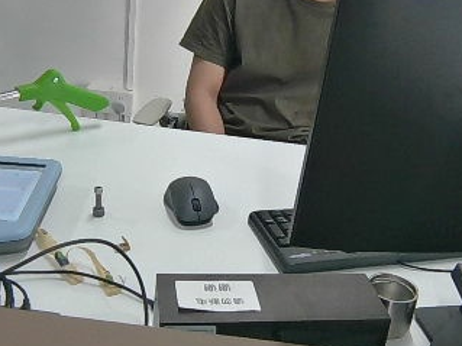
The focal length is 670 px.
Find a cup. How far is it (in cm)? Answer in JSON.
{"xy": [397, 291], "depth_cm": 74.8}
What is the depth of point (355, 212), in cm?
61.9
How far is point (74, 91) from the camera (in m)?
1.116
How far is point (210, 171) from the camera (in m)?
1.073
